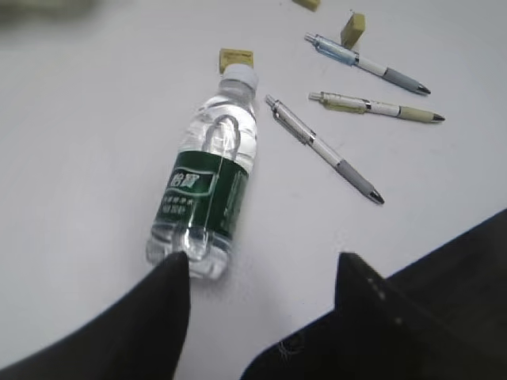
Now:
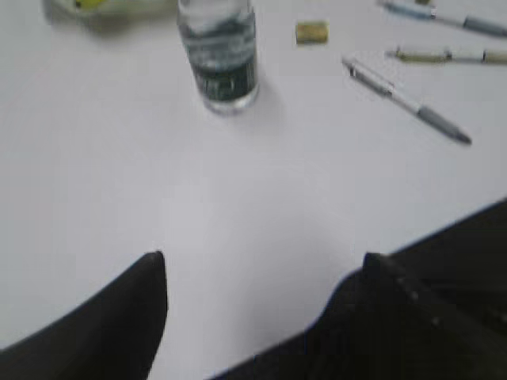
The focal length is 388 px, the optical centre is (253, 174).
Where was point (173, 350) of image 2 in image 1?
out of view
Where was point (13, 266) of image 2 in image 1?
out of view
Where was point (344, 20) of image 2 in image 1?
[270, 52]
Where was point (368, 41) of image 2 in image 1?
[293, 80]
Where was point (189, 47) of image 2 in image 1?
moved
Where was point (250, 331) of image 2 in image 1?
out of view
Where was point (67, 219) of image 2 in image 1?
out of view
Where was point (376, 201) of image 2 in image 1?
[291, 260]
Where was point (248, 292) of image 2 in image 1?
hidden
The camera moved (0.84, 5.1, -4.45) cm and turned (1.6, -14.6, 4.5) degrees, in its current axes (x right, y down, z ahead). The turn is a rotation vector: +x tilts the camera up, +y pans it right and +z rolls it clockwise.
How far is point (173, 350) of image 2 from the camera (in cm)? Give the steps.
In image 1: out of view, so can't triangulate
Estimated depth ≈ 31.1 cm
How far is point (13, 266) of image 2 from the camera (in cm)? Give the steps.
In image 1: out of view, so can't triangulate
Estimated depth ≈ 34.0 cm
